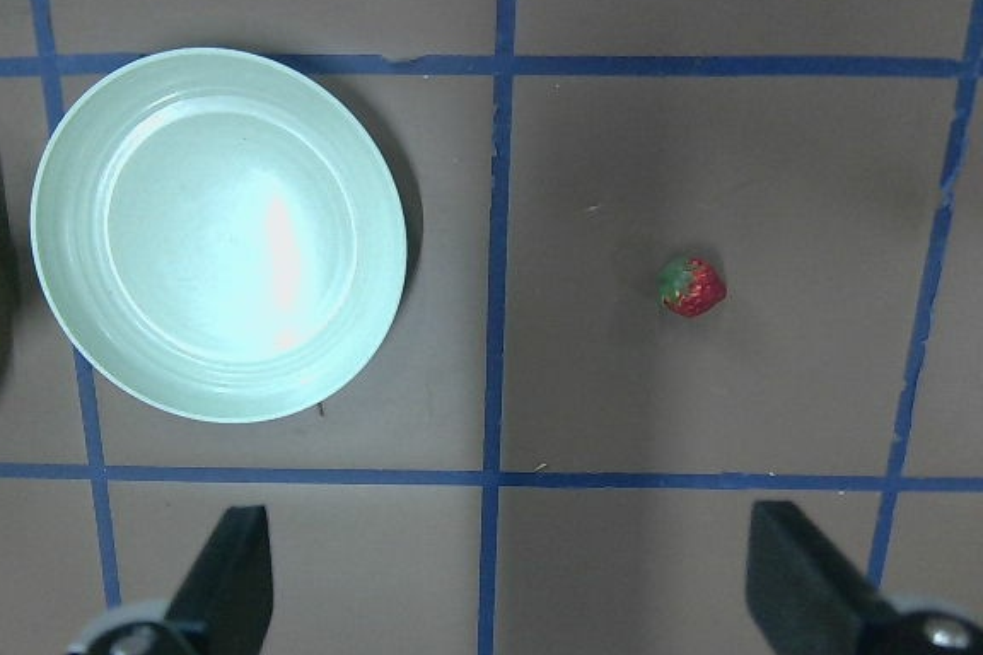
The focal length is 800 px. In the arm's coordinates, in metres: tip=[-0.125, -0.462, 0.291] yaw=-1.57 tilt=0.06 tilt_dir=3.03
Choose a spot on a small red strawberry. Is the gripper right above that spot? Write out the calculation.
Small red strawberry: pixel (688, 285)
Where the gripper would land: (486, 257)
Offset right in the picture ≈ 0.105 m
Offset up in the picture ≈ -0.012 m
Picture right, in the arm's axes = (cos(yaw), sin(yaw)) = (cos(-1.57), sin(-1.57)) = (0.001, -1.000)
Picture up, in the arm's axes = (-sin(yaw), cos(yaw)) = (1.000, 0.001)
Move = offset right × picture right + offset up × picture up = 0.105 × (0.001, -1.000) + (-0.012) × (1.000, 0.001) = (-0.012, -0.105) m
Target = tip + move = (-0.125, -0.462) + (-0.012, -0.105) = (-0.137, -0.567) m
Distance to move = √((-0.012)² + (-0.105)²) = 0.106 m
Lined up (within 0.02 m)? 0.106 ≥ 0.02, so no
